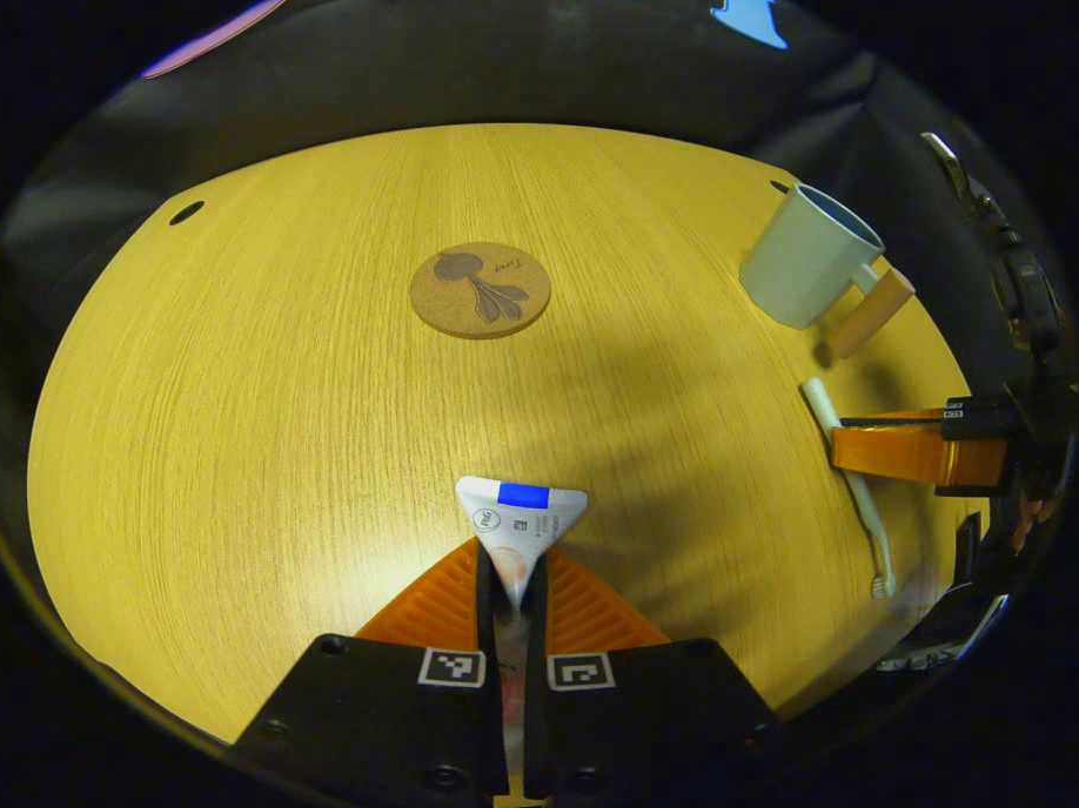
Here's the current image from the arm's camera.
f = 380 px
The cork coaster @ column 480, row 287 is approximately 3 in in width.
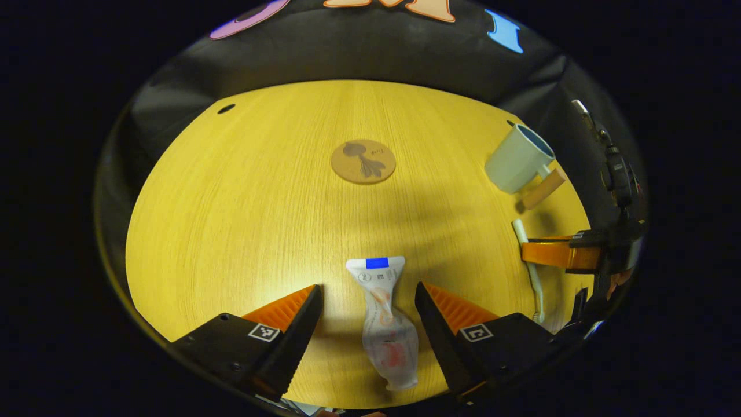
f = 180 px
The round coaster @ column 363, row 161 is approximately 3 in in width.
